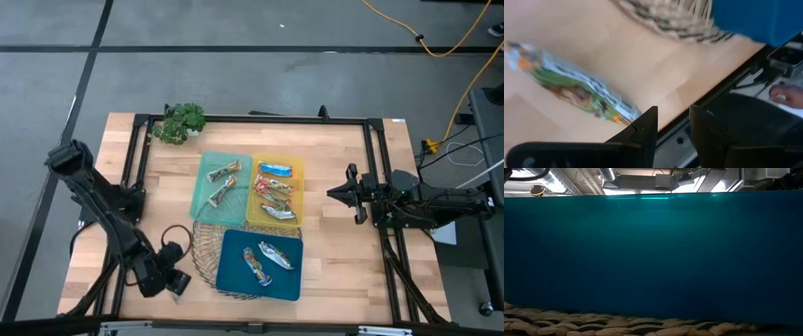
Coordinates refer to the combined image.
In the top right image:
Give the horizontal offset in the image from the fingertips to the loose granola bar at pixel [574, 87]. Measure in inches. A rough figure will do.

Estimate: 3 in to the left.

